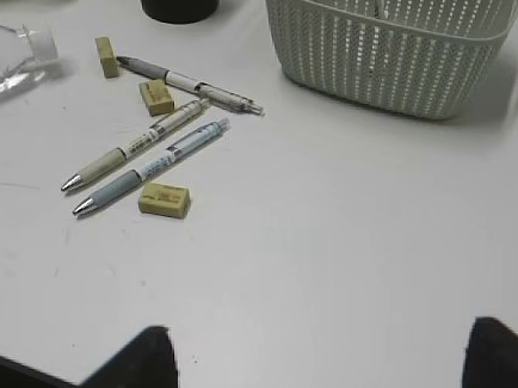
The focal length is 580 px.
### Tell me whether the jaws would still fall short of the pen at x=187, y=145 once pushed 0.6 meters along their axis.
No

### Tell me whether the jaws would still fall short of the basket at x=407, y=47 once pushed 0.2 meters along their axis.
Yes

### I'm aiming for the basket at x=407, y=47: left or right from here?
Right

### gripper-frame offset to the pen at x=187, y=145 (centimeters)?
Left 10.1 centimeters, then down 4.8 centimeters, then forward 36.2 centimeters

